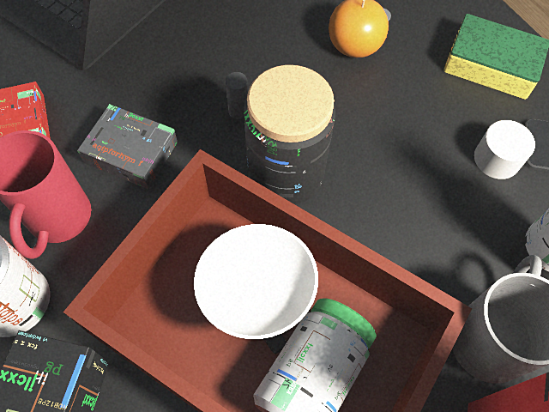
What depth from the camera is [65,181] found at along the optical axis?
0.54 meters

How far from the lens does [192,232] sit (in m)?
0.61

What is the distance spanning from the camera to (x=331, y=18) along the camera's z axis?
2.252 feet

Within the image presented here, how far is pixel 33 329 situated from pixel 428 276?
0.41 metres

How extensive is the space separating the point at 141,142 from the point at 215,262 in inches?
7.03

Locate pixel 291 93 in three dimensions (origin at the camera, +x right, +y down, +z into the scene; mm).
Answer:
(15, -104, 518)

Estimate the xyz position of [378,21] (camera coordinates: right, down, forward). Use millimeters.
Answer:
(124, -219, 667)

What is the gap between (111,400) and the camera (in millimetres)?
532

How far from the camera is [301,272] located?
52.7cm

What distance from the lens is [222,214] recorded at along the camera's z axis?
0.62 meters

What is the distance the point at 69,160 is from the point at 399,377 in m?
0.43

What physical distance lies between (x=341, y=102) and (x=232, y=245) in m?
0.25

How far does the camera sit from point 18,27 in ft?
2.36

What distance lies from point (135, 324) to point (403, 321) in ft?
0.88

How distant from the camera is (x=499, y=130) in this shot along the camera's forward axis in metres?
0.62

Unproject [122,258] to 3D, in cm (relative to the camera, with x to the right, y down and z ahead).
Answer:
(-13.9, 4.8, 51.5)

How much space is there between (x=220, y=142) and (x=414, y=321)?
29.5 cm

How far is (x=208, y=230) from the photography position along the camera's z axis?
0.61m
